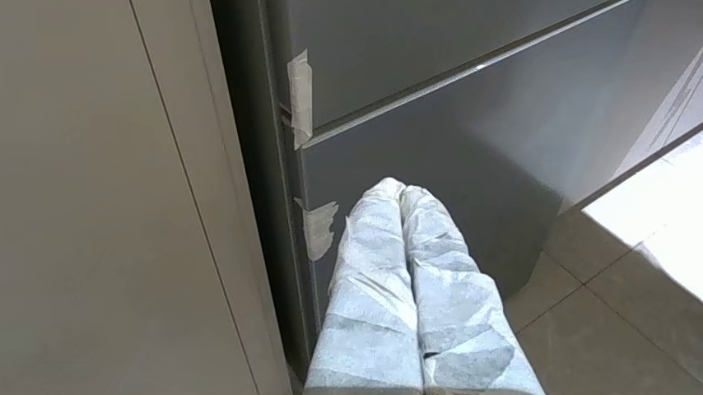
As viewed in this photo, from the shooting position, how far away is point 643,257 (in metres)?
1.459

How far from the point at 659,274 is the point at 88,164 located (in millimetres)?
1408

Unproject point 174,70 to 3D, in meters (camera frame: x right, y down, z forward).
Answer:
(-0.169, -0.120, 0.519)

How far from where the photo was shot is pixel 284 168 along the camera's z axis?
2.040 ft

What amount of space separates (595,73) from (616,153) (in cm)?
63.7

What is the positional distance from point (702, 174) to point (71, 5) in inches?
71.17

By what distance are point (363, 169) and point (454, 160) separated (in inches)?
6.87

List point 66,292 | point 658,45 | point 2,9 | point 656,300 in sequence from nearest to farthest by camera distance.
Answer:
point 2,9
point 66,292
point 658,45
point 656,300

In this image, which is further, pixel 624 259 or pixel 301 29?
pixel 624 259

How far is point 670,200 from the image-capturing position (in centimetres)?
160.7

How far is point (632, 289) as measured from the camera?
4.560 ft

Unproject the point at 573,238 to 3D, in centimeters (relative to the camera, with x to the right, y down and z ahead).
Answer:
(60.7, 11.2, 150.4)

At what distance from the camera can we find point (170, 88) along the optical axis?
527 millimetres

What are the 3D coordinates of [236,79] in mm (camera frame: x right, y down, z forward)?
(-128, -129, 601)

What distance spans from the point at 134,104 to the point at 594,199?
1426mm

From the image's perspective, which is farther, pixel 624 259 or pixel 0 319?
pixel 624 259

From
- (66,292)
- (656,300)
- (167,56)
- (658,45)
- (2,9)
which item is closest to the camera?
(2,9)

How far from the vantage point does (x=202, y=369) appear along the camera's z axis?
0.855 meters

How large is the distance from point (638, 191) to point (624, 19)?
37.84 inches

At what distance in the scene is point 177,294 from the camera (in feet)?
2.329

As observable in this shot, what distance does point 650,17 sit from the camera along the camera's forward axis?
1.054m

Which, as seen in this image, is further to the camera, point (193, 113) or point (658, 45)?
point (658, 45)

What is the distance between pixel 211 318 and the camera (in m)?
0.788
